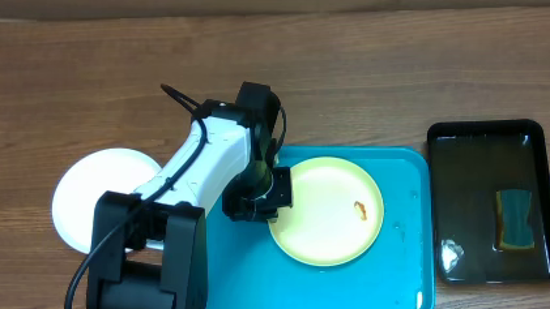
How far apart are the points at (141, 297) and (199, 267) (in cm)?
5.5
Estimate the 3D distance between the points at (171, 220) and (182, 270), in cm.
4.3
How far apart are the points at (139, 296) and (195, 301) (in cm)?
4.9
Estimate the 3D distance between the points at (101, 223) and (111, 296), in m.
0.065
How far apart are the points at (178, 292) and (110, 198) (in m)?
0.101
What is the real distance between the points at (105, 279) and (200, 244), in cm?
9.3
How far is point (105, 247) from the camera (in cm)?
51.8
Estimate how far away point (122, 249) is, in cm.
51.6
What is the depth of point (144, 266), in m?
0.540
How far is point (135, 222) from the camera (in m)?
0.547
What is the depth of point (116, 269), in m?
0.519
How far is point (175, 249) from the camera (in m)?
0.510
